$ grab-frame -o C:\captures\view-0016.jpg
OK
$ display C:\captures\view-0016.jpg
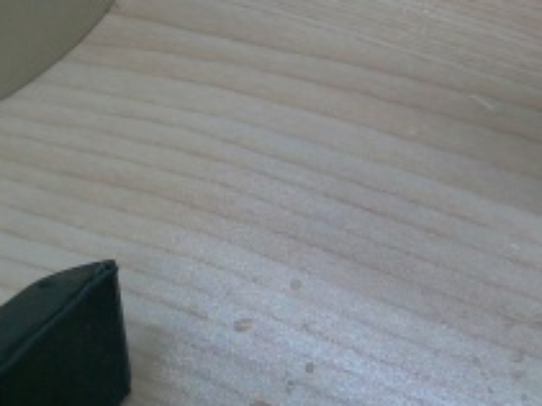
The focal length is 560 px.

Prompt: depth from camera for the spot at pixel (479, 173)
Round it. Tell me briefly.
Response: Close to 11 cm.

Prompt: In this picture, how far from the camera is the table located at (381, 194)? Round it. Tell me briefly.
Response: About 11 cm from the camera.

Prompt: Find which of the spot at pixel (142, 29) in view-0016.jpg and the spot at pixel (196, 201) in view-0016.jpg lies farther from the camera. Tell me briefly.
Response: The spot at pixel (142, 29) in view-0016.jpg, by depth.

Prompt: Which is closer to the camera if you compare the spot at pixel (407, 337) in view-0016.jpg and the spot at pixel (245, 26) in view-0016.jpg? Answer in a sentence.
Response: The spot at pixel (407, 337) in view-0016.jpg is nearer.

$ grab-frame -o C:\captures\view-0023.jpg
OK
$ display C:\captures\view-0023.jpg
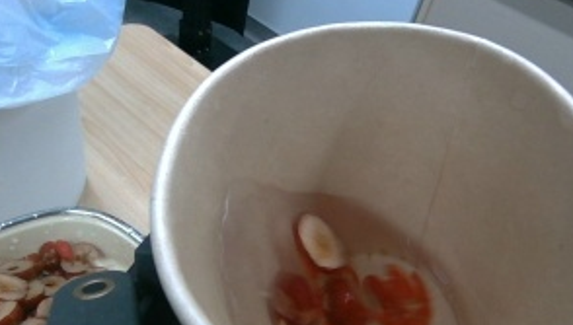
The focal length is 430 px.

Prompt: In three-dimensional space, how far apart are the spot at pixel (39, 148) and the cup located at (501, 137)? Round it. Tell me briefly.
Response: Close to 30 cm.

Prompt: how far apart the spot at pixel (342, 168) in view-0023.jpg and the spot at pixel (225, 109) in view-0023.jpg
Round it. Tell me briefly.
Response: roughly 6 cm

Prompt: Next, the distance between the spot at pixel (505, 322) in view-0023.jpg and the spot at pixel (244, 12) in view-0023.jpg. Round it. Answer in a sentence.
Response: It comes to 163 cm.

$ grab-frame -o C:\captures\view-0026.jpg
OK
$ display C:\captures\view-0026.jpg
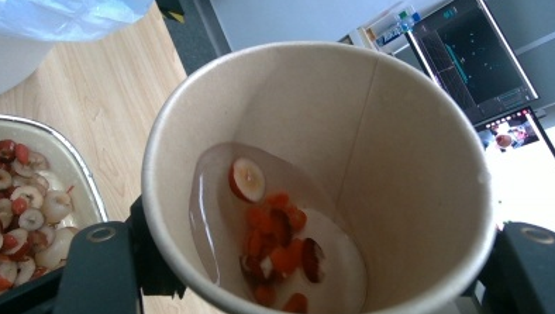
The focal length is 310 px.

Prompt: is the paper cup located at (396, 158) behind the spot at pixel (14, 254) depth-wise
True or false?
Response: False

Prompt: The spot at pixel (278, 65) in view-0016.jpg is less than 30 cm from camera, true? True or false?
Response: True

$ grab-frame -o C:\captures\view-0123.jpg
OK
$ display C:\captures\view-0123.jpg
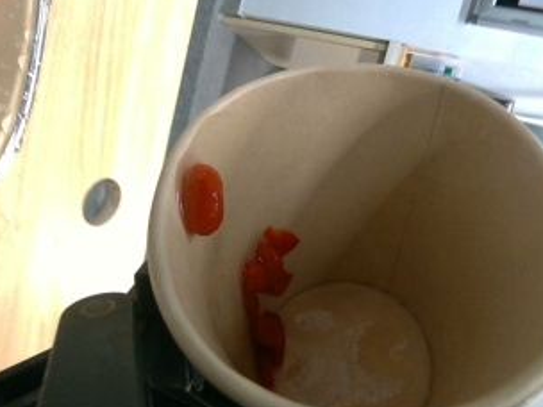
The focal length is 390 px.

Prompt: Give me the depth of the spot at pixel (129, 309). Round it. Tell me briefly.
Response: Roughly 7 cm from the viewpoint.

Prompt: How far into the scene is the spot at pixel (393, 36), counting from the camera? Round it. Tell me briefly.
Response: Estimated at 132 cm.

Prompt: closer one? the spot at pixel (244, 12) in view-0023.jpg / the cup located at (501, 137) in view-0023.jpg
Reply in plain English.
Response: The cup located at (501, 137) in view-0023.jpg, by the look of it.

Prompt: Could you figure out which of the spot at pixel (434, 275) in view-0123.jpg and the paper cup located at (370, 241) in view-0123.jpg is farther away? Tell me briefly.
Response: the paper cup located at (370, 241) in view-0123.jpg

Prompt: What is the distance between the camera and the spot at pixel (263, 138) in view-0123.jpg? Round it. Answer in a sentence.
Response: It's about 11 cm away.

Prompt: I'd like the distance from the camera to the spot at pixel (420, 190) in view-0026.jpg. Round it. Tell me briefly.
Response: About 9 cm from the camera.

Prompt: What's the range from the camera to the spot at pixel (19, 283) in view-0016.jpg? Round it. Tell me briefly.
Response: Estimated at 12 cm.

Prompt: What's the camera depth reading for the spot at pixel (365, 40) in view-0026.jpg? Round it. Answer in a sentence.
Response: Its depth is about 134 cm.

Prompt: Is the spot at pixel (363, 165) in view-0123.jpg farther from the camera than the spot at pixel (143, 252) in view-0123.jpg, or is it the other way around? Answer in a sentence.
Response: I think the spot at pixel (143, 252) in view-0123.jpg.

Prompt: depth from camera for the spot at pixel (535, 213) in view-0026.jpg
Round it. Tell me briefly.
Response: Close to 146 cm.

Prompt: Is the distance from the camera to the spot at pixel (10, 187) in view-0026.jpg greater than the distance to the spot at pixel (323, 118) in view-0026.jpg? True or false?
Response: True

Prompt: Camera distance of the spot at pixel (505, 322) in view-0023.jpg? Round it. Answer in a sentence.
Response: That's 10 cm.

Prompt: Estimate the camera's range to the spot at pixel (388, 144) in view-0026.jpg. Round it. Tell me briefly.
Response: Estimated at 11 cm.

